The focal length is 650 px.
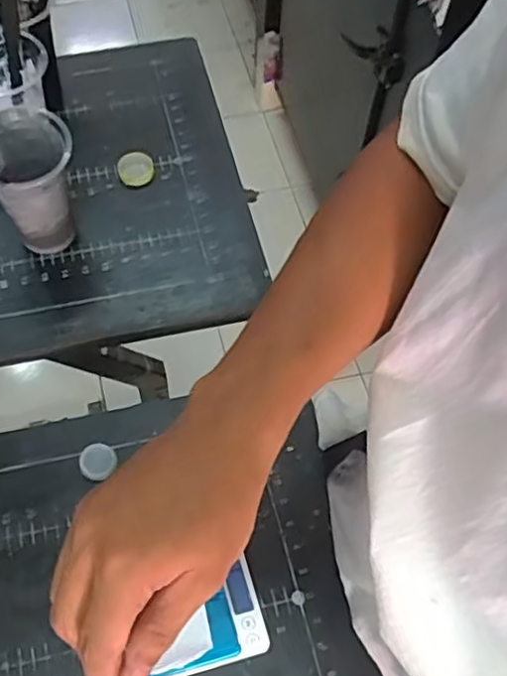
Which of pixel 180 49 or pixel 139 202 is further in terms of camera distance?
pixel 180 49

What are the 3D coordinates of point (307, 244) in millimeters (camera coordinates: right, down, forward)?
(31, -52, 397)

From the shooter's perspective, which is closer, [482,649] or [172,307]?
[482,649]

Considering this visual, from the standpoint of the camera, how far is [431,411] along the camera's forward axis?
1.176 feet

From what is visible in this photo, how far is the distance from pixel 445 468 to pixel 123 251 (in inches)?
16.40

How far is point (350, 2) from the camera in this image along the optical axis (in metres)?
1.68

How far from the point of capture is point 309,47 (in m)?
1.69

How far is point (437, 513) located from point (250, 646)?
0.675ft

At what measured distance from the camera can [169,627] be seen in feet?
0.91

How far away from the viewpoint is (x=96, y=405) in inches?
52.37

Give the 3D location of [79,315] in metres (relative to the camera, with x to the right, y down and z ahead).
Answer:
(-0.167, -0.017, 0.619)

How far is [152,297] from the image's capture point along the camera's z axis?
632mm

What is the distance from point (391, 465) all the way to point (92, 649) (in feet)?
0.61

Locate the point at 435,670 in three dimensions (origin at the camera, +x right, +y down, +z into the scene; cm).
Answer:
(9.4, 17.4, 32.3)

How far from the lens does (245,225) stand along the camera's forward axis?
2.231 feet

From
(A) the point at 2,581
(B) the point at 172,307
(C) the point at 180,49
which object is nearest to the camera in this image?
(A) the point at 2,581

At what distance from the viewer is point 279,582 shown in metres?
0.50

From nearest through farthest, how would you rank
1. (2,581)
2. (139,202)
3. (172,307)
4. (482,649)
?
(482,649)
(2,581)
(172,307)
(139,202)

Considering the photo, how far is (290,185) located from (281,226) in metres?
0.13

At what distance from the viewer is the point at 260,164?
1732 mm

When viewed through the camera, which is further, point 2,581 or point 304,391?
point 2,581

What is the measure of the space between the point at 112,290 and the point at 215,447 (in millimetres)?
370

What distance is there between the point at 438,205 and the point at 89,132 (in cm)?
46.9
